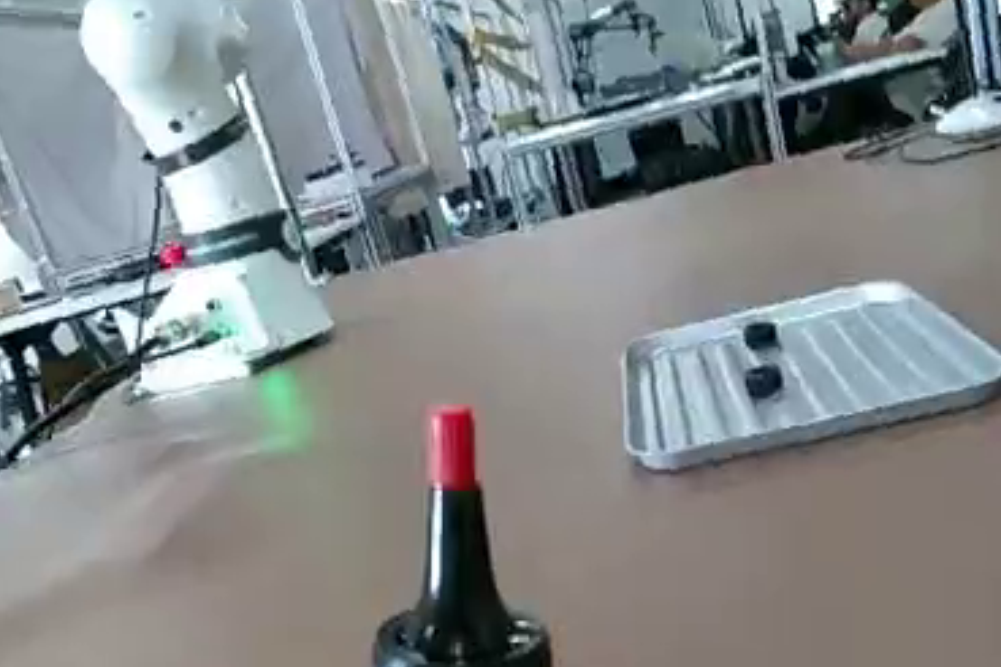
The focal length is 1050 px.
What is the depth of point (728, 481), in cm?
51.0
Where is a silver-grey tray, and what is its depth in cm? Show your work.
Pixel: (869, 359)
Endpoints: (624, 409), (972, 333)
Apparent size = sqrt((972 - 624)^2 + (409 - 333)^2) = 356 px
Actual size ≈ 20.0 cm
Distance from the camera = focal length * actual size / apparent size = 1050 * 20.0 / 356 = 59.0 cm
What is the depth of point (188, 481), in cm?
76.8
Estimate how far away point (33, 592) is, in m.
0.617
